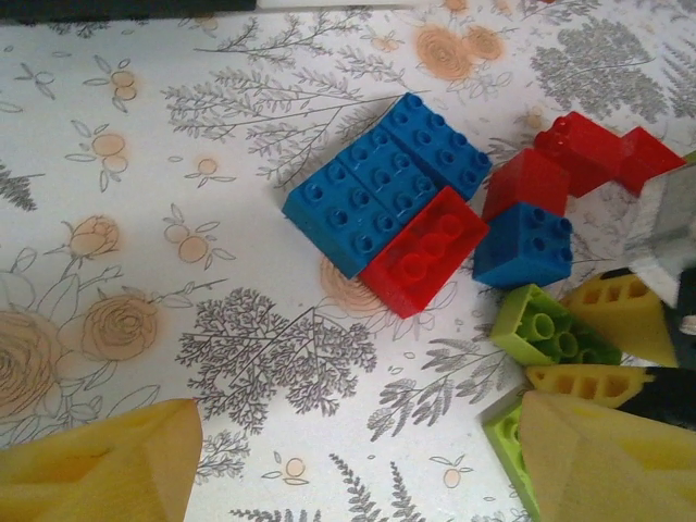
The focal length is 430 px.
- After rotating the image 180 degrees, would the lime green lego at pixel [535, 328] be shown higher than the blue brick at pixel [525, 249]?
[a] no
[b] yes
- [b] yes
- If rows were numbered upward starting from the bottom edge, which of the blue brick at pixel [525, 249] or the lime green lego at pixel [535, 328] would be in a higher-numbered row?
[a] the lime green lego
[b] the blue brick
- [b] the blue brick
